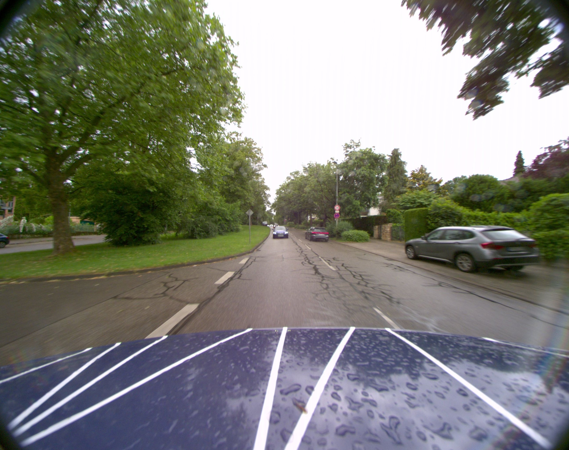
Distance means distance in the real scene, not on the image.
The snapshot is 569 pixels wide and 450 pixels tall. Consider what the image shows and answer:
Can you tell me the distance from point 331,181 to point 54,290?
22.7 m

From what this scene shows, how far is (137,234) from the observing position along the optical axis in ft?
49.8

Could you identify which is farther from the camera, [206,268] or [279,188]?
[279,188]

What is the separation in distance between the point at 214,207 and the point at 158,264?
54.1ft

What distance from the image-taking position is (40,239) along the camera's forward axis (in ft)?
76.7

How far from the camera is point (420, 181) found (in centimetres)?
3497

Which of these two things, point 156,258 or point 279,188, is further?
point 279,188

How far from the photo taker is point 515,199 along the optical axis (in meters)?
13.9

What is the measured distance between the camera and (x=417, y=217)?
44.7 ft

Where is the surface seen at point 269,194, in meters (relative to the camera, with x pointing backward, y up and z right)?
(-55.85, 9.26, -4.48)

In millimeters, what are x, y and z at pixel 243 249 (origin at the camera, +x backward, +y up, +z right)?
(-12586, -1391, -2663)

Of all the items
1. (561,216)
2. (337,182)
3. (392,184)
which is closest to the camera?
(561,216)

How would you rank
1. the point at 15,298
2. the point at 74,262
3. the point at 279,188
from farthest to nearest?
the point at 279,188, the point at 74,262, the point at 15,298

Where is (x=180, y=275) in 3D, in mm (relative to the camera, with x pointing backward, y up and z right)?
(-7030, -1693, -3700)

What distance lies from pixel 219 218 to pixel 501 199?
2611cm

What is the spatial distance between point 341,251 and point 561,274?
26.7ft

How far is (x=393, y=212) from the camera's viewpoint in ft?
74.0

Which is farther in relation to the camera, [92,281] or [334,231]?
[334,231]

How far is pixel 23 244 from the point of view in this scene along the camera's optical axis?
20.3 m

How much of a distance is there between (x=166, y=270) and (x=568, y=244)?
13874 mm

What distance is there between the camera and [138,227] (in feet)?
46.4

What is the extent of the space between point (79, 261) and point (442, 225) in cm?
2000

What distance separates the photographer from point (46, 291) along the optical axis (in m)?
5.67
